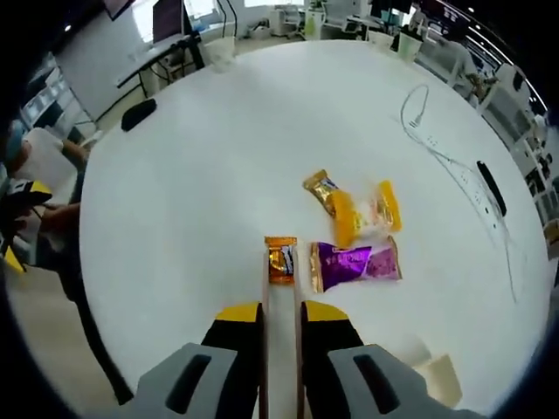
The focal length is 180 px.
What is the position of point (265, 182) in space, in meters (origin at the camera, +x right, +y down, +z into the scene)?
(-0.017, -0.034, 0.189)

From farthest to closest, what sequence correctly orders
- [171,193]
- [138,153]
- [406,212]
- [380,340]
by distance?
1. [138,153]
2. [171,193]
3. [406,212]
4. [380,340]

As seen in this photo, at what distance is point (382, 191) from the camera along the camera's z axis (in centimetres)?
16.2

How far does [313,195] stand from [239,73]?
33.9 centimetres

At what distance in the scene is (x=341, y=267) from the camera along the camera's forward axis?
138 mm

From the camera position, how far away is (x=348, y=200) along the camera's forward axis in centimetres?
15.4

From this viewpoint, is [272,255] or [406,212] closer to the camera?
[272,255]

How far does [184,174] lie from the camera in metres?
0.20

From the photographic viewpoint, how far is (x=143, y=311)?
5.49 inches

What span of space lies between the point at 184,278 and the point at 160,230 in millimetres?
64

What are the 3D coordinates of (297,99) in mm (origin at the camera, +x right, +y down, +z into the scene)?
(24, -182, 248)

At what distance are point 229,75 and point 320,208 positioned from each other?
0.36 metres

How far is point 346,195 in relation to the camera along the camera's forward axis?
0.514 ft

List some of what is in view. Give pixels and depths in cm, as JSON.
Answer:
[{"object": "tabletop", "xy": [192, 174], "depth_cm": 20.1}, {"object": "desk", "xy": [175, 183], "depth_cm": 19.8}, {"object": "purple packet", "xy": [354, 263], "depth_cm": 13.6}, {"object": "small orange packet", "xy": [280, 259], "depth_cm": 14.0}, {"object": "yellow-orange packet", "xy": [342, 212], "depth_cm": 15.3}]

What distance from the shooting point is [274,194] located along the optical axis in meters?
0.18

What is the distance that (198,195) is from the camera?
0.619ft

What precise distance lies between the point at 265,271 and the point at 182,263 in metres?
0.09

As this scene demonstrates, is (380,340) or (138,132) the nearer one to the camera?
(380,340)
